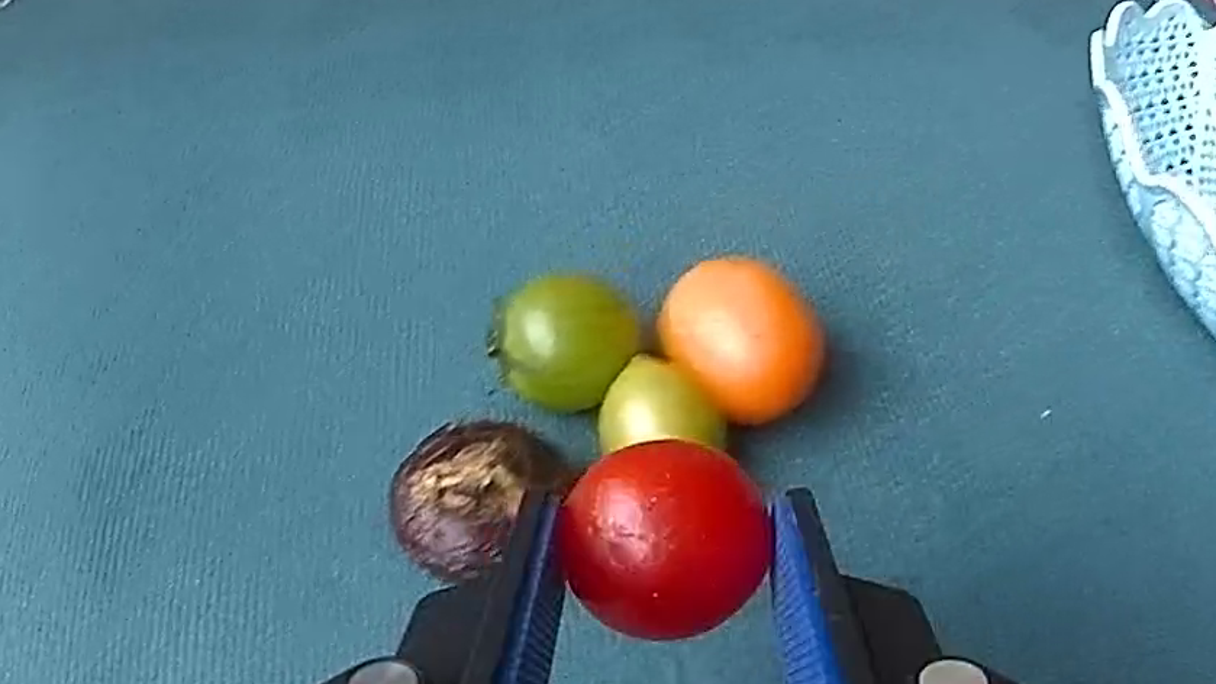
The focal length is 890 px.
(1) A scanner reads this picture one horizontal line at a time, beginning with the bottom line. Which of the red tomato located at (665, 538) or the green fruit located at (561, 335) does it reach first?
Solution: the red tomato
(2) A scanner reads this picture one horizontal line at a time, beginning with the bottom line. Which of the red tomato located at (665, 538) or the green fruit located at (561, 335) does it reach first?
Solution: the red tomato
